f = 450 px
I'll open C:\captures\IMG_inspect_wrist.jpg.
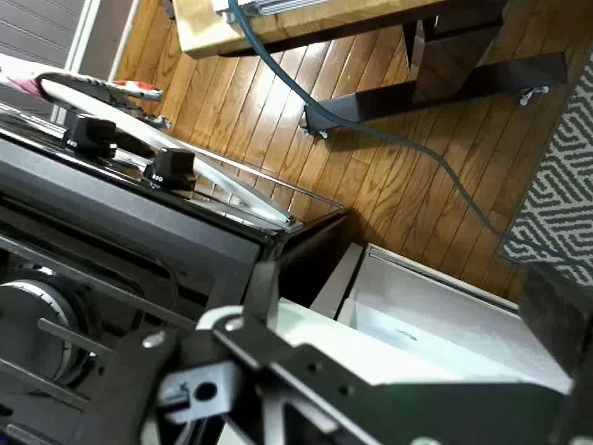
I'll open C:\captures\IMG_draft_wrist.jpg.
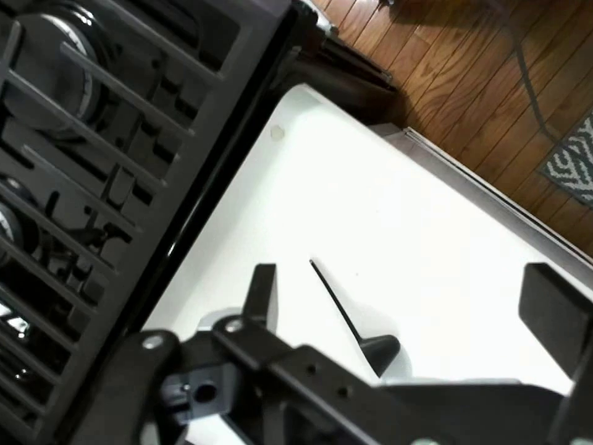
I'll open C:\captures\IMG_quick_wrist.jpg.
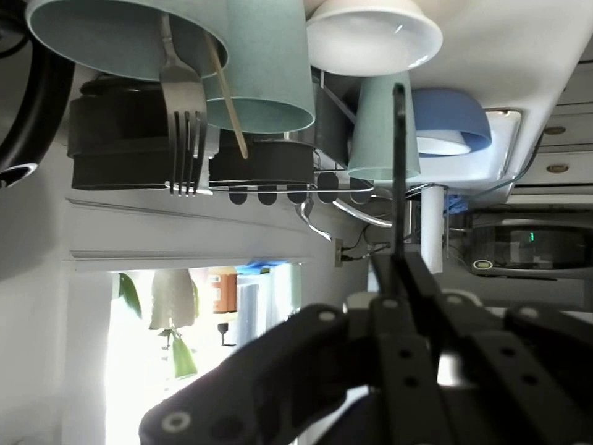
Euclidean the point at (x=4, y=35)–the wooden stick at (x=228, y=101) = 5.9 inches
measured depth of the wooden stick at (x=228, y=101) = 10.8 inches
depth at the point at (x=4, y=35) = 11.6 inches
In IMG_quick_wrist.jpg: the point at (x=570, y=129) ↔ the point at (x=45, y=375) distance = 73.1 inches
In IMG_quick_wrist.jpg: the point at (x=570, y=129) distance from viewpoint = 67.4 inches
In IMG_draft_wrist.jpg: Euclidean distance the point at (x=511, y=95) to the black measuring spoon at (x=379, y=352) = 38.7 inches
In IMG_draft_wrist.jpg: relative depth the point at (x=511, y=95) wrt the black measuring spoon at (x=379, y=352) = 29.5 inches
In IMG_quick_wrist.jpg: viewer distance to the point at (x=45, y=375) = 23.9 inches
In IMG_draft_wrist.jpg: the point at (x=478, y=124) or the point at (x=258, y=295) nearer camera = The point at (x=258, y=295)
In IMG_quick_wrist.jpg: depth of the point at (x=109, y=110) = 19.8 inches
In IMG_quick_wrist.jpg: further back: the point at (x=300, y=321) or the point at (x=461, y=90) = The point at (x=461, y=90)
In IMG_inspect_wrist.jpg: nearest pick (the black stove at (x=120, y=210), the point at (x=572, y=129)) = The black stove at (x=120, y=210)
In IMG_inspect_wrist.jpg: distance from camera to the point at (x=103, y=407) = 3.5 inches
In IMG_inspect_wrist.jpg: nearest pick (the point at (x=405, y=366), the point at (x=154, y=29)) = The point at (x=405, y=366)
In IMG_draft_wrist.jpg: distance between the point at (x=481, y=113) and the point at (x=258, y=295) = 45.8 inches
